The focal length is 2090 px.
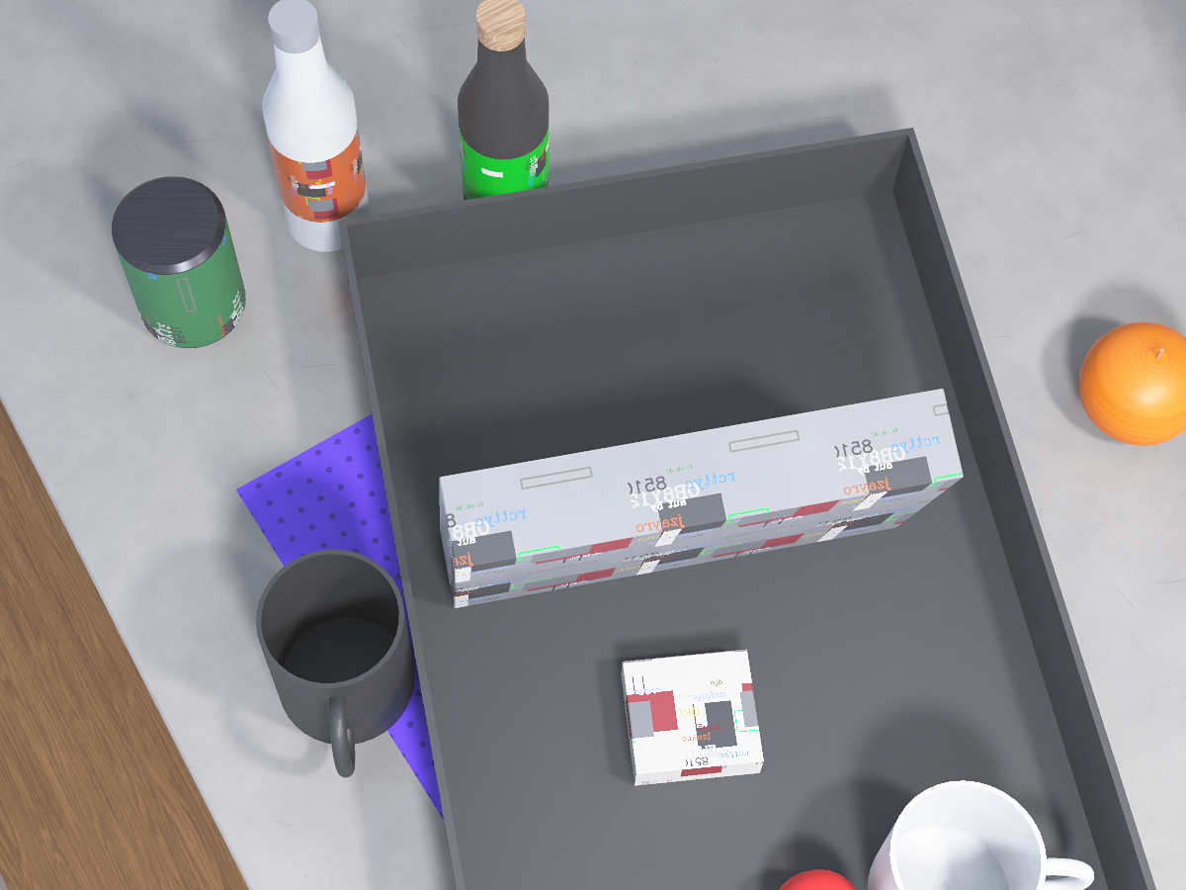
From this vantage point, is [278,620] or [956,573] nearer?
[278,620]

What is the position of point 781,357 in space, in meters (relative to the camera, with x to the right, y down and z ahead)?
(0.130, -0.060, 1.442)

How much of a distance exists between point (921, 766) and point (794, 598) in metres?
0.14

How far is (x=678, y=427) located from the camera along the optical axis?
55.80 inches

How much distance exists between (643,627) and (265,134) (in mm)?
465

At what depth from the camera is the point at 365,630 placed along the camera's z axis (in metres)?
1.35

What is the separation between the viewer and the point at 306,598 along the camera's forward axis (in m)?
1.30

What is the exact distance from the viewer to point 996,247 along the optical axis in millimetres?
1487

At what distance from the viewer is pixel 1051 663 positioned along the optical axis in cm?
132.5

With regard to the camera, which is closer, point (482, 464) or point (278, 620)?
point (278, 620)

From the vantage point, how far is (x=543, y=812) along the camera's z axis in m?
1.30

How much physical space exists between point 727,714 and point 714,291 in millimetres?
319

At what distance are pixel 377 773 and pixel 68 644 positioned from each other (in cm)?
92.5

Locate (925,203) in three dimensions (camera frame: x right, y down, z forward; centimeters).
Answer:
(22.7, -16.5, 142.4)

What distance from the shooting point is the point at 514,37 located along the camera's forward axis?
1281mm

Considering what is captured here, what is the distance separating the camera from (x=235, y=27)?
5.097 feet
